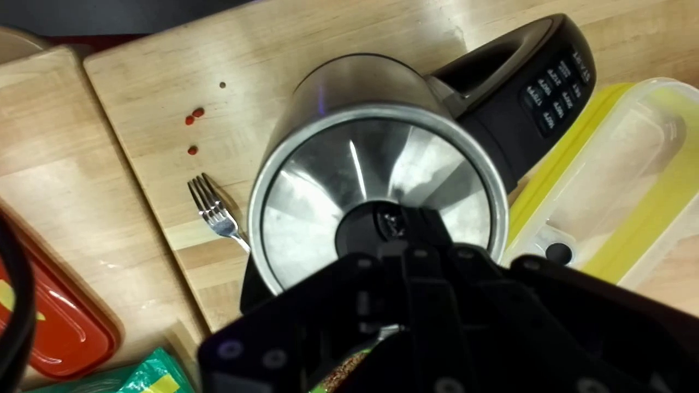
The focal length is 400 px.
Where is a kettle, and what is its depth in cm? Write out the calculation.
Pixel: (394, 138)
Edge pixels: (252, 192), (568, 127)
Apparent size = √((568 - 252)² + (192 - 127)²) = 323 px
Real size ≈ 14.4 cm
Distance = focal length × real size / apparent size = 400 × 14.4 / 323 = 17.8 cm
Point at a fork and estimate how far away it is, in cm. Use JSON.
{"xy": [214, 213], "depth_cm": 40.3}
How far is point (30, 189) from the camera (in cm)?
40.2
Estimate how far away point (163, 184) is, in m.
0.401
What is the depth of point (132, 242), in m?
0.423
